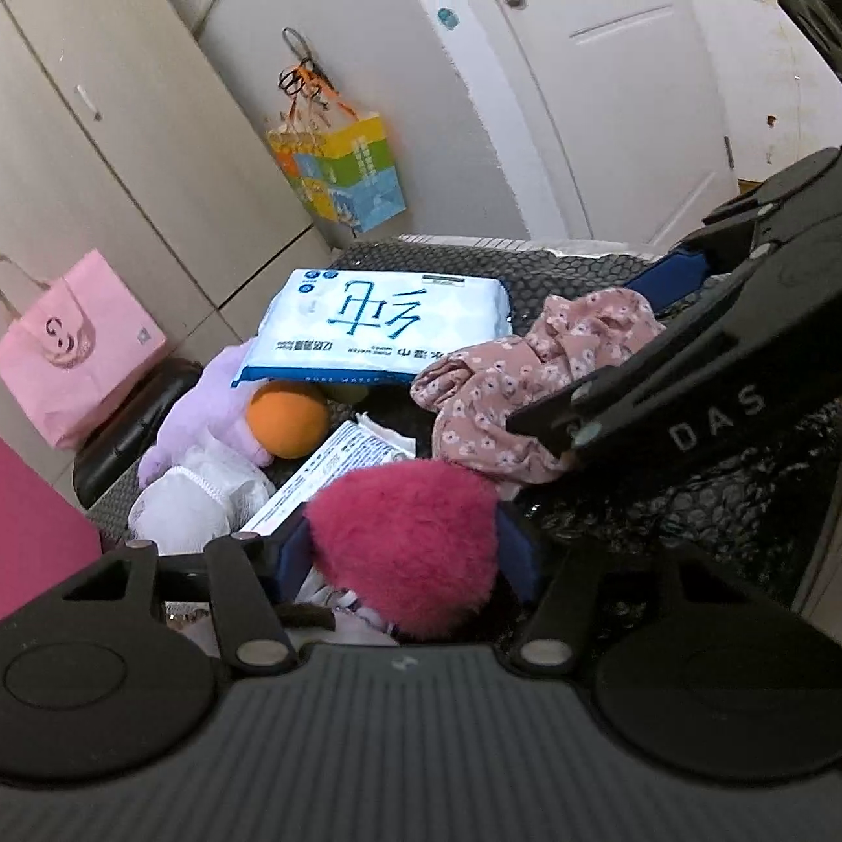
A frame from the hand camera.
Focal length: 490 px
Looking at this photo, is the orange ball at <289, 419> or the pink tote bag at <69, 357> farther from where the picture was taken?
the pink tote bag
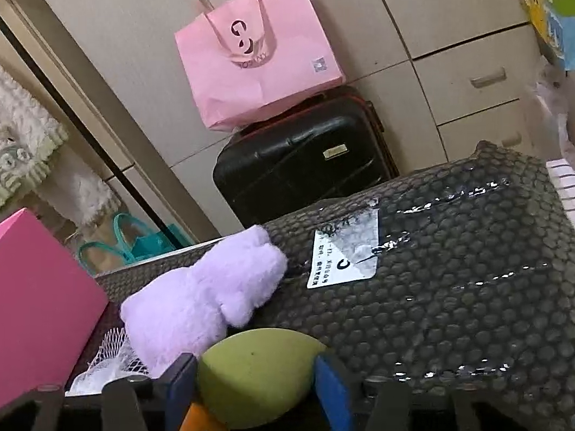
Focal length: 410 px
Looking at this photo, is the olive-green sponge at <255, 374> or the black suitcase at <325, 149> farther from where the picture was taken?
the black suitcase
